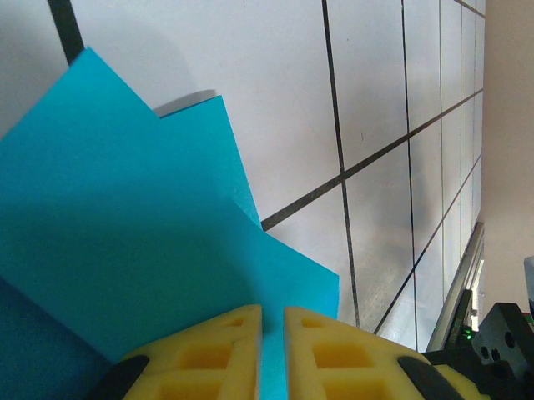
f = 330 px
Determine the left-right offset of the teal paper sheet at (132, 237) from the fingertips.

Left 0.030 m.

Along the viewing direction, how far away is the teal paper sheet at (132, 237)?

Around 0.070 m.

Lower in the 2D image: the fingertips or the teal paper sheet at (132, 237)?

The fingertips.

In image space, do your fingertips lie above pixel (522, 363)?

Yes.

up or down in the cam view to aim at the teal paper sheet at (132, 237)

Up.

